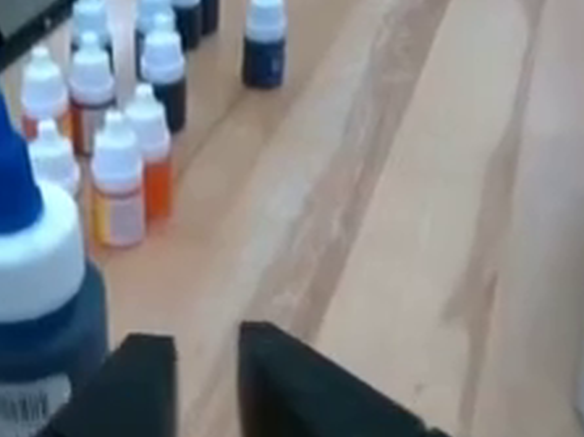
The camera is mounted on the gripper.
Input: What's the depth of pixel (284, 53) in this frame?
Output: It's about 38.9 cm away.
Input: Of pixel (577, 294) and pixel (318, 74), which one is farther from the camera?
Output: The farther one is pixel (318, 74).
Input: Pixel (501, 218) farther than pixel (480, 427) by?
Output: 7.9 cm farther.
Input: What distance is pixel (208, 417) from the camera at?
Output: The camera is 23.9 cm from pixel (208, 417).
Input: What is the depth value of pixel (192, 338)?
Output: Roughly 26.3 cm from the viewpoint.
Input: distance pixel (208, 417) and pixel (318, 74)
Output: roughly 21.3 cm
